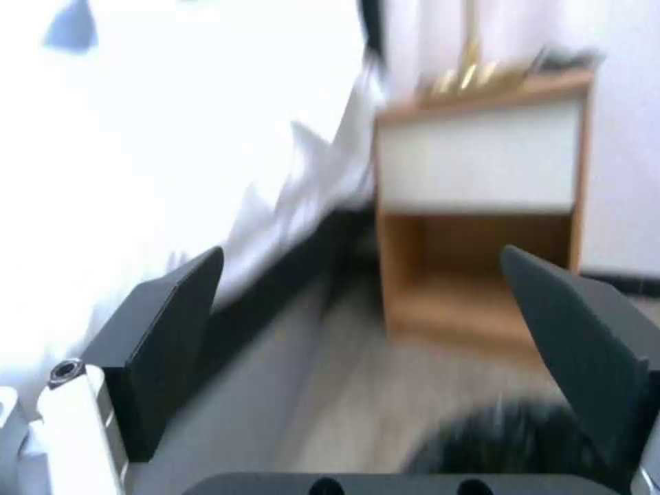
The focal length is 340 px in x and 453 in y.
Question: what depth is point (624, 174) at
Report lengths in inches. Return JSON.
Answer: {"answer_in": 30.7}

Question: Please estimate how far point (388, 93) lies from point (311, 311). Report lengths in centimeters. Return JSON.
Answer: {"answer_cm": 54.3}

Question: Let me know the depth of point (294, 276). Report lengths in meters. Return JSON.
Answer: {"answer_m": 0.621}

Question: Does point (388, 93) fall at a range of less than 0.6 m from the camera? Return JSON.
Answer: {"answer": false}

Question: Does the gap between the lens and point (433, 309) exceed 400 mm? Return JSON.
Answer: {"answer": true}

